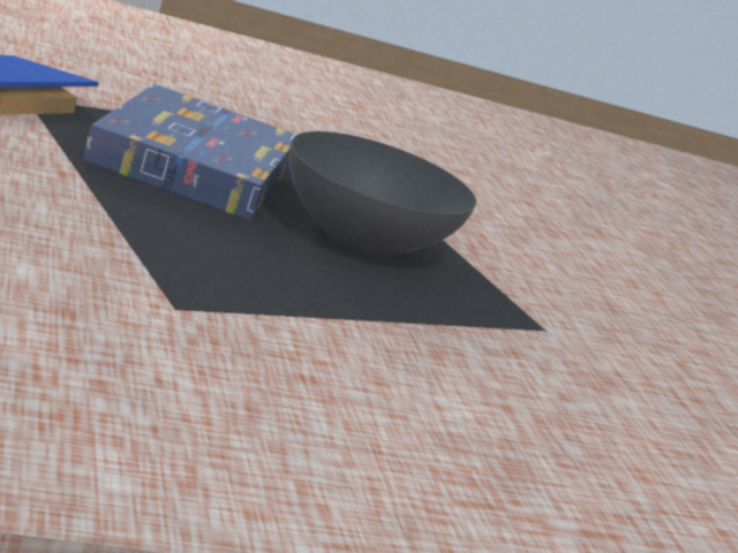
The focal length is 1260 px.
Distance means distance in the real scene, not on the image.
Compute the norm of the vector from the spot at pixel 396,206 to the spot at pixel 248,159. 167 mm.
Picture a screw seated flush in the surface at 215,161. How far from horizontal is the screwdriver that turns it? 89 degrees.
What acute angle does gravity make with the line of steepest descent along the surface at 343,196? 11 degrees.
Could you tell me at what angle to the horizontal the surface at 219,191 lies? 90 degrees.
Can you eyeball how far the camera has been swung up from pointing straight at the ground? 69 degrees.
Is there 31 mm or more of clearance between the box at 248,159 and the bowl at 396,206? No.
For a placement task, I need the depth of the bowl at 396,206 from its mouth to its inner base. 59 mm.
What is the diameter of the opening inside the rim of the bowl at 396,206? 174 mm.
